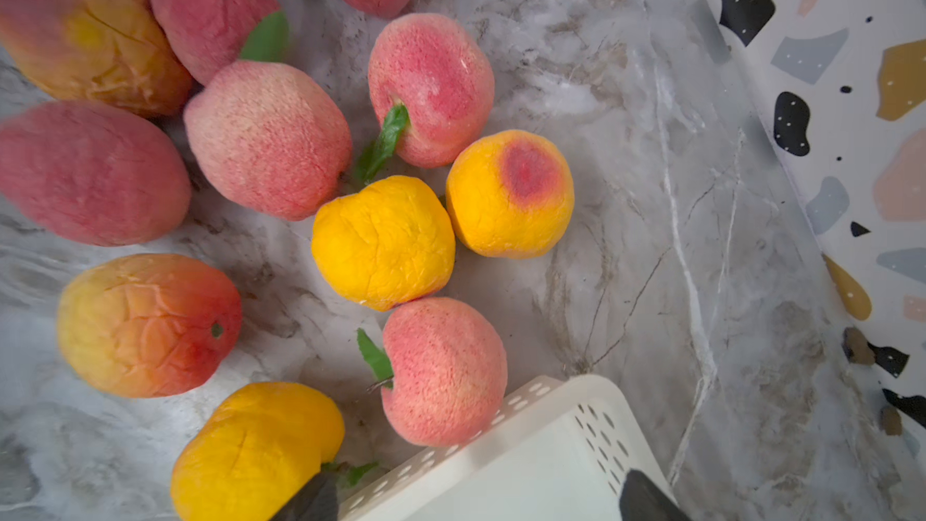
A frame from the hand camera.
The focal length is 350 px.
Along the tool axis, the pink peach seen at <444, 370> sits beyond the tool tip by seven centimetres.
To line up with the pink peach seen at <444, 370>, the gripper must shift left.
